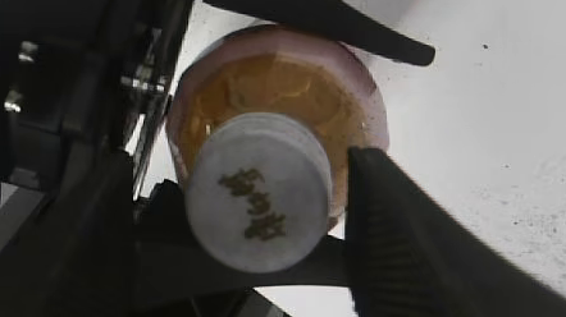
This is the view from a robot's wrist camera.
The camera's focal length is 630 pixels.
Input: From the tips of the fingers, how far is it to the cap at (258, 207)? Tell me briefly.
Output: Approximately 5 millimetres.
